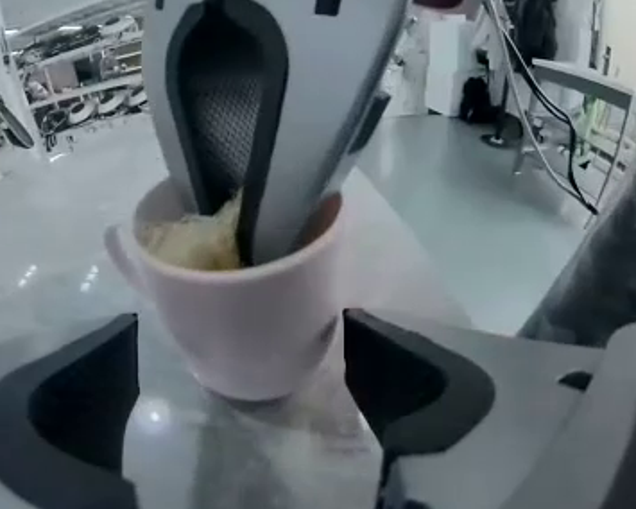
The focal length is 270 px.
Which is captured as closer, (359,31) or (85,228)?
(359,31)

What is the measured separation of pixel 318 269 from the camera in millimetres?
79

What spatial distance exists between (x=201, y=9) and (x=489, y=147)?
8.771 ft

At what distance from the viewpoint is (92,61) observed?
5.496 ft

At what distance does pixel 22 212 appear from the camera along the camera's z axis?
0.724 ft

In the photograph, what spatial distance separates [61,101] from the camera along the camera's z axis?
1.727m

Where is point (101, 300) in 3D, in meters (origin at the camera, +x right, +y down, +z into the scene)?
(-0.146, 0.041, 0.153)

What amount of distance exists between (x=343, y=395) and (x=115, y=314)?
14.4 centimetres

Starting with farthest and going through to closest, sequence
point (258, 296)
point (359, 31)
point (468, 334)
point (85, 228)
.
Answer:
point (85, 228) → point (468, 334) → point (258, 296) → point (359, 31)

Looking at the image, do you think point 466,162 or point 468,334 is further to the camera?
point 466,162

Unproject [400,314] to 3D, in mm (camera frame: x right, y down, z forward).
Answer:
(50, 37, 171)

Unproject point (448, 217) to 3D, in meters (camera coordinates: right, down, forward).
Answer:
(0.710, -0.172, 1.465)

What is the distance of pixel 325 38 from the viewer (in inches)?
2.27

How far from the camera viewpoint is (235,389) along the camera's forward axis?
0.108m

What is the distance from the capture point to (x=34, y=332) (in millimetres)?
124

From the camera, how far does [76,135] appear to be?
1952 millimetres

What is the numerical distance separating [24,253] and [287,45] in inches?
12.05

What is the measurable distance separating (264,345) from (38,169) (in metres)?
0.576

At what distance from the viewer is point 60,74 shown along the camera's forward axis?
1.592 m

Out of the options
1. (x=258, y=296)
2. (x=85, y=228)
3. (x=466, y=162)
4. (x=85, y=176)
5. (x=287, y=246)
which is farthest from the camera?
(x=466, y=162)

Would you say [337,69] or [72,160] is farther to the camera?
[72,160]
